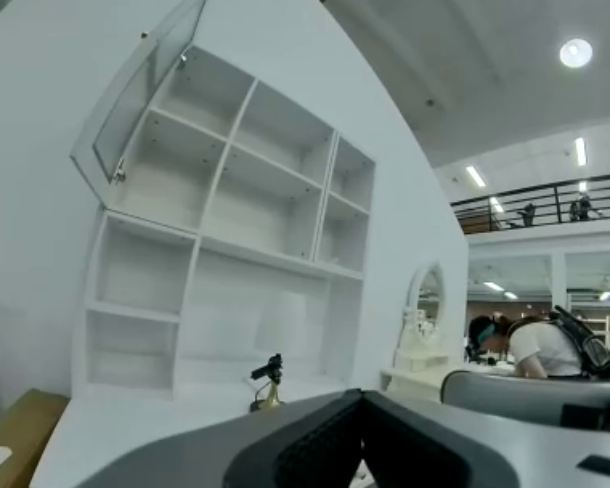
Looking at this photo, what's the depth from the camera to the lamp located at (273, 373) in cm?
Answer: It's roughly 69.5 centimetres from the lens.
